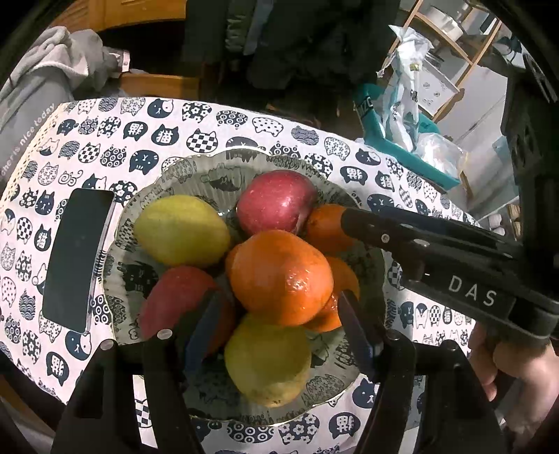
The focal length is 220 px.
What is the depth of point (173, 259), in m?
0.15
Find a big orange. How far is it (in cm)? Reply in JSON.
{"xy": [279, 276], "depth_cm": 10.6}
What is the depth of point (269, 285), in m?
0.11
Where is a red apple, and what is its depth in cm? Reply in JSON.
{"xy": [276, 202], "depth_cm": 17.3}
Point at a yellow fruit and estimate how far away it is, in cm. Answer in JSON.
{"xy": [268, 359], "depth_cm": 11.8}
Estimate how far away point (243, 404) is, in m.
0.12
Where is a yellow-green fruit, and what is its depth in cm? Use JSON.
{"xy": [181, 230], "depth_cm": 15.0}
